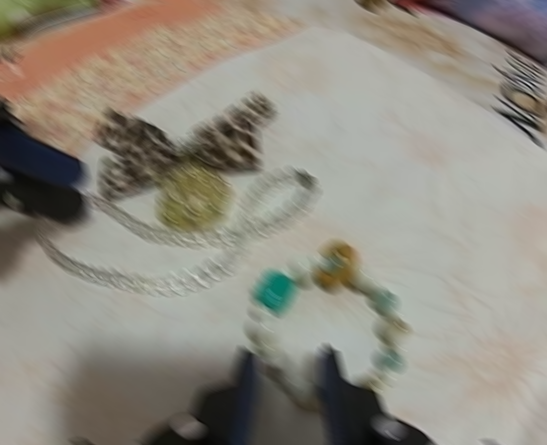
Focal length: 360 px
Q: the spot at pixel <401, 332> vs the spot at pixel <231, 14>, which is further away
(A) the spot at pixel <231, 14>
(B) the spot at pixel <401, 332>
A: A
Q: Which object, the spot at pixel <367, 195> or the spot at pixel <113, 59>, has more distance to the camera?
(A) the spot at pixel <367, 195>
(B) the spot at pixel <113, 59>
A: B
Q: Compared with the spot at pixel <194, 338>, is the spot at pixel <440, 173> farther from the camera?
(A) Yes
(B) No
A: A
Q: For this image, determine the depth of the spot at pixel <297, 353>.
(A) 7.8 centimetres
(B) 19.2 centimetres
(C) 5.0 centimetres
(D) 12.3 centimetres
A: D
